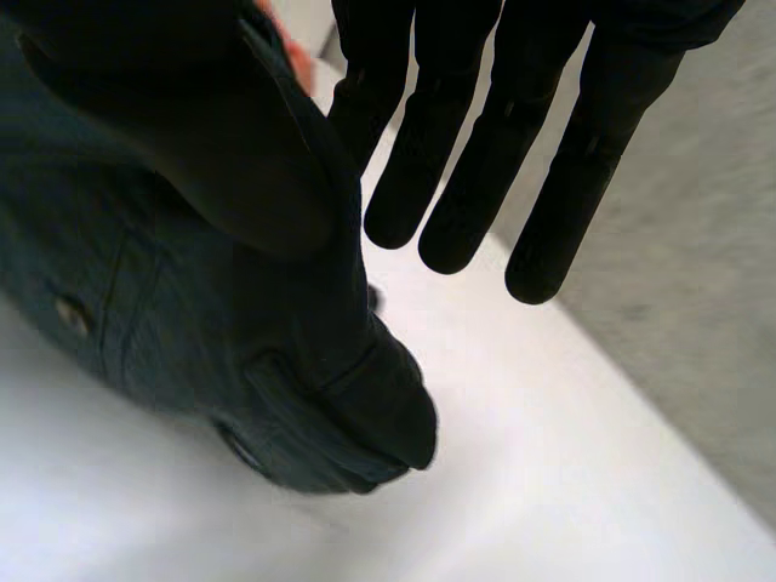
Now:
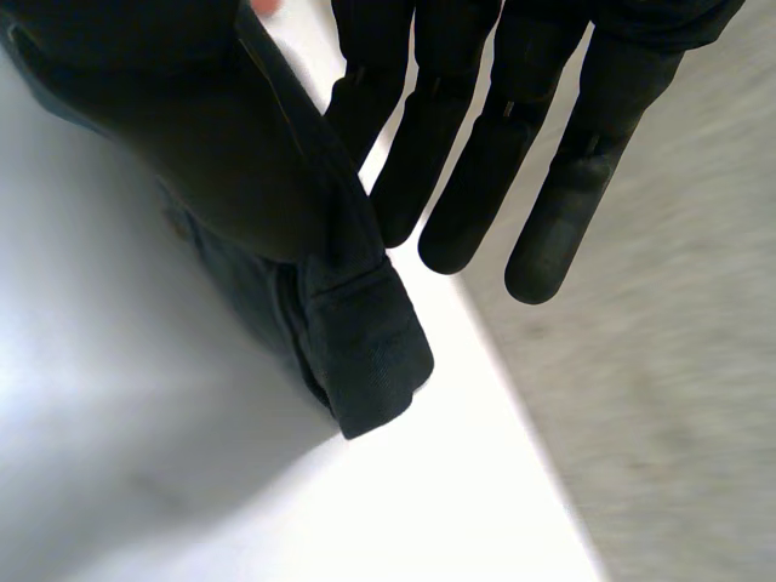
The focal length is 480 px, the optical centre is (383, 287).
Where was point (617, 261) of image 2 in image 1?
[701, 218]
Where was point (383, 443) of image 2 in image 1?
[507, 446]
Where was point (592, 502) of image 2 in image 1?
[753, 478]
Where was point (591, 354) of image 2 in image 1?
[701, 320]
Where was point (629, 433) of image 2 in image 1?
[772, 393]
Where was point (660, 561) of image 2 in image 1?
out of view
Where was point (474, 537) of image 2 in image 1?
[626, 528]
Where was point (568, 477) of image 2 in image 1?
[716, 455]
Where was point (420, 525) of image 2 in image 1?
[564, 521]
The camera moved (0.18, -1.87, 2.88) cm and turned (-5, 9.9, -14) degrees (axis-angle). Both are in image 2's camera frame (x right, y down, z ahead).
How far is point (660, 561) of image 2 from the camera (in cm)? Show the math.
In image 1: out of view, so can't triangulate
Depth ≈ 57.1 cm
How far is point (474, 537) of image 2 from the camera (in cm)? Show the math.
In image 1: (626, 528)
Lens distortion: small
With the camera's turn undone = (626, 528) rotated by (5, -9.9, 14) degrees = (470, 503)
Disparity in y = 503 - 537 = -34 px
Pixels from centre = 503 - 287 = 216 px
Depth = (focal length · move down - pixels from centre · move ahead) / disparity = (480 · (-1.87) - 216 · 2.88) / (-34) = (-897.6 - 622.08) / (-34) = -1519.68 / (-34) = 44.7 cm
